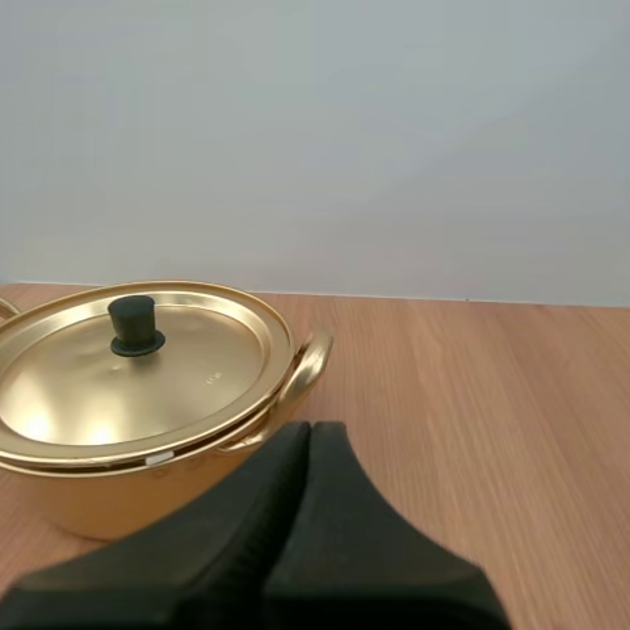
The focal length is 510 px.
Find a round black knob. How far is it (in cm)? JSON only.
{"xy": [133, 311], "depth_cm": 25.8}
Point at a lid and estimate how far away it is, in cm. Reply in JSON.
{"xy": [125, 373], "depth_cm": 25.0}
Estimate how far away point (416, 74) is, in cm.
40.8
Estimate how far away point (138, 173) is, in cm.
44.1
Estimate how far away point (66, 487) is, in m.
0.214
